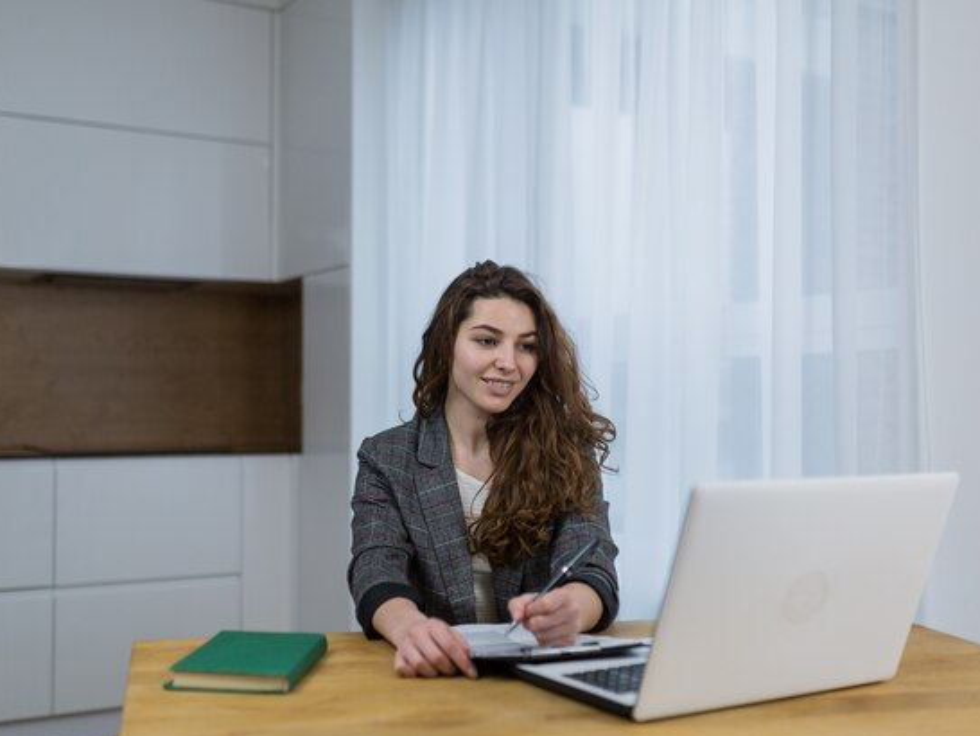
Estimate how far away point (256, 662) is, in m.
1.319
